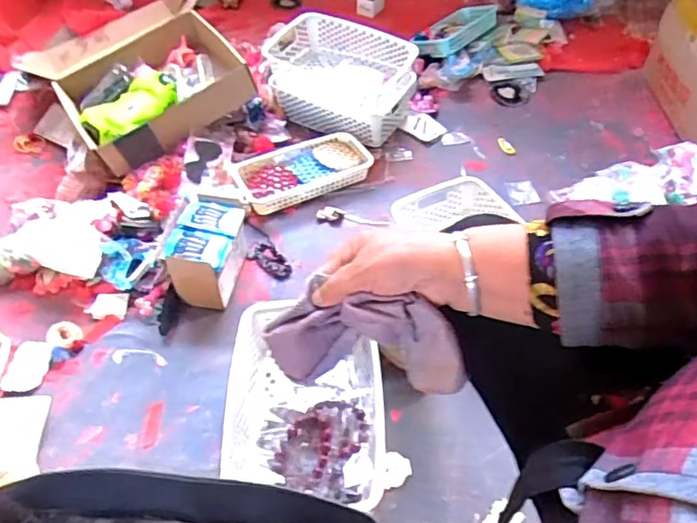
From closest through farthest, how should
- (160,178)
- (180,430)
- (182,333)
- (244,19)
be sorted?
1. (180,430)
2. (182,333)
3. (160,178)
4. (244,19)

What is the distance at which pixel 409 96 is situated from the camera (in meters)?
1.30

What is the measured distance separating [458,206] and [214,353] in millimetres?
496

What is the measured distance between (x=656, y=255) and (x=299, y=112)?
3.249ft

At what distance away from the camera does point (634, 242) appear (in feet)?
1.17

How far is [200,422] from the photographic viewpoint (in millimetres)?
832

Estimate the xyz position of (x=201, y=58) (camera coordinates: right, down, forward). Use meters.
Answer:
(-0.319, -0.442, 1.201)

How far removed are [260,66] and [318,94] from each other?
8.39 inches

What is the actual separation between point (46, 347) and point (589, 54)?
1441 mm

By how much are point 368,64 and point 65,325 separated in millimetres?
824

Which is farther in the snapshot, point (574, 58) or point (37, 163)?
point (574, 58)

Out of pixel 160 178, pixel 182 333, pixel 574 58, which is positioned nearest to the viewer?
pixel 182 333

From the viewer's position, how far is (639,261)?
351 mm

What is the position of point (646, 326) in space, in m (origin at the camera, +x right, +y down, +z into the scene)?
(0.202, 0.044, 0.362)

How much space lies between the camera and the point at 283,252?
1024 mm

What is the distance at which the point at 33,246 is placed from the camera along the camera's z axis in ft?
3.15

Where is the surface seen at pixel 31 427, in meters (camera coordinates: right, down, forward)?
(-0.430, 0.224, 0.802)

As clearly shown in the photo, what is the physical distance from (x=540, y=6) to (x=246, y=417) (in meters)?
1.40

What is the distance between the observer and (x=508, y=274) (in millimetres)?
382

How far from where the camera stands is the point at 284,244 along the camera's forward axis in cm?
103.3

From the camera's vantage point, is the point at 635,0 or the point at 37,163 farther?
the point at 635,0

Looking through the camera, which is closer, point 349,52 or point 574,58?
point 349,52

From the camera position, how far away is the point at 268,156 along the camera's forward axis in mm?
1135
